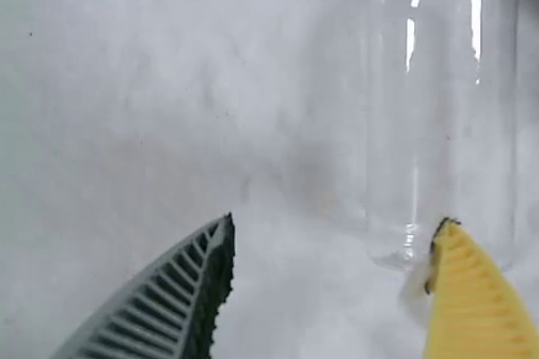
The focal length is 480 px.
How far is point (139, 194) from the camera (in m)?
0.168
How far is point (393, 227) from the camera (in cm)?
16.3
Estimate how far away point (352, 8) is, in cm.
16.9
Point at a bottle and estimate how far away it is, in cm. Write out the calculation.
Position in the image: (443, 4)
Endpoints: (369, 83), (514, 84)
Size in pixels = sqrt((514 - 369)^2 + (84 - 83)^2) = 145 px
True size: about 4.9 cm
Distance = focal length * true size / size in pixels = 480 * 4.9 / 145 = 16.2 cm
